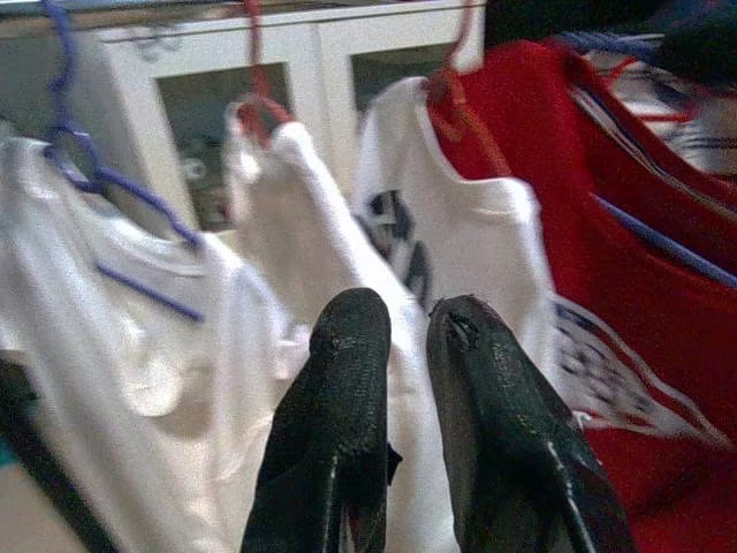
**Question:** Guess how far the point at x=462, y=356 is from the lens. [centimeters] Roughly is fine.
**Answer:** It's 7 centimeters away.

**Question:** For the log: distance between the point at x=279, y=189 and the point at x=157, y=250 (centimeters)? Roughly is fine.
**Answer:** About 9 centimeters apart.

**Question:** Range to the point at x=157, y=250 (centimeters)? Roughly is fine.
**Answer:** Depth: 31 centimeters.

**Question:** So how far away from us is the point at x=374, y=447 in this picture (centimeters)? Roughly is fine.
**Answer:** Somewhere near 6 centimeters.

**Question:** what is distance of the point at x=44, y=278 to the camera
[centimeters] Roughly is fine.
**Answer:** That's 32 centimeters.

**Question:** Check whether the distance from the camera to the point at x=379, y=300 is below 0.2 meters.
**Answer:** Yep

